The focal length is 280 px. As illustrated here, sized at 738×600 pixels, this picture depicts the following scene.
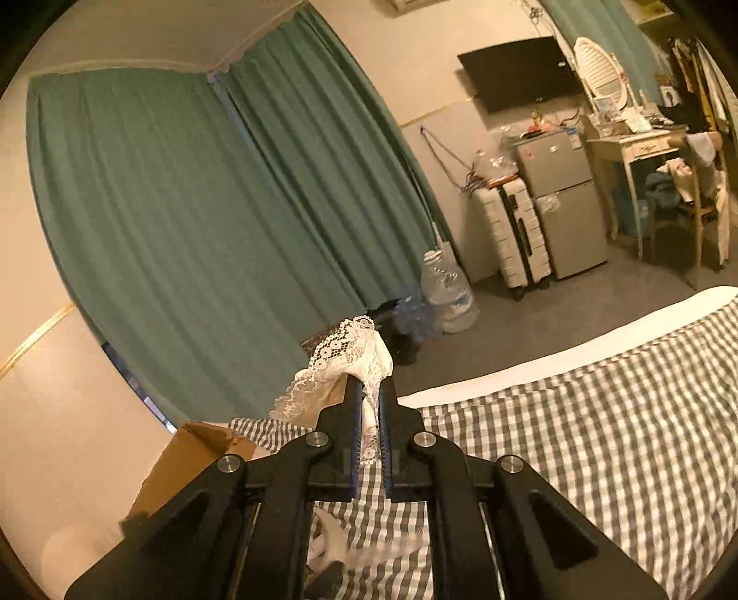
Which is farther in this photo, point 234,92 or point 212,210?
point 234,92

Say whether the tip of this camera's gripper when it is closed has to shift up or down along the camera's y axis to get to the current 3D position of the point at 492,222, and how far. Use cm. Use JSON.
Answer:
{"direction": "up", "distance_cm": 46.0}

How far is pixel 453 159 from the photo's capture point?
148.6 cm

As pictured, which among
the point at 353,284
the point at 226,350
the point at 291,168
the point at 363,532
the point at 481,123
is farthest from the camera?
the point at 353,284

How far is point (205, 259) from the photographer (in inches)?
43.42

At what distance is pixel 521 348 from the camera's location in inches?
44.81

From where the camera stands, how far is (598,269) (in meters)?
1.20

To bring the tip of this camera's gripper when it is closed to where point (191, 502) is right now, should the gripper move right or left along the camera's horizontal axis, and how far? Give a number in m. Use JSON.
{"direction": "left", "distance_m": 0.045}

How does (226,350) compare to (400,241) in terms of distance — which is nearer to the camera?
(226,350)

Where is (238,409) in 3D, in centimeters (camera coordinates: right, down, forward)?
(-54.2, 41.6, 103.5)

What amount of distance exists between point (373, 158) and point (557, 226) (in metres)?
1.17

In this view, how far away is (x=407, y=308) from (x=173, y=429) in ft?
4.16

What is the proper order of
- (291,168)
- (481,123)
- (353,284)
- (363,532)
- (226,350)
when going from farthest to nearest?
(353,284) → (291,168) → (481,123) → (226,350) → (363,532)

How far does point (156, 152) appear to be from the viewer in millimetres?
919

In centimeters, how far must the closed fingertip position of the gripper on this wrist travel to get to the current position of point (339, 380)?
1.9

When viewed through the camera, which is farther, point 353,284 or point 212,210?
point 353,284

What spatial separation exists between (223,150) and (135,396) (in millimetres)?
1462

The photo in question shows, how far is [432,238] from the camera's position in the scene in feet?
5.91

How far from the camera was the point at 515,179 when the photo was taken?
3.747ft

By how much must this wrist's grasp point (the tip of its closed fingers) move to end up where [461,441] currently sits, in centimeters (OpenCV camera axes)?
(11.3, 12.7, 18.2)

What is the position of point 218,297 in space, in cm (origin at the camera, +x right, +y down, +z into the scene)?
(-65.8, -5.2, 111.8)

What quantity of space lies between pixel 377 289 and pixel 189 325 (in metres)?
1.40

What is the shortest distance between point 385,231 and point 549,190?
1093 mm

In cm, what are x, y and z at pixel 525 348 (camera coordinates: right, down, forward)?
(69.5, 17.5, 112.4)

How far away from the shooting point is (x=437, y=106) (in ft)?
4.38

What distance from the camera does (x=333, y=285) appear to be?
2.02m

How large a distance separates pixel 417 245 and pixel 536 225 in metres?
0.83
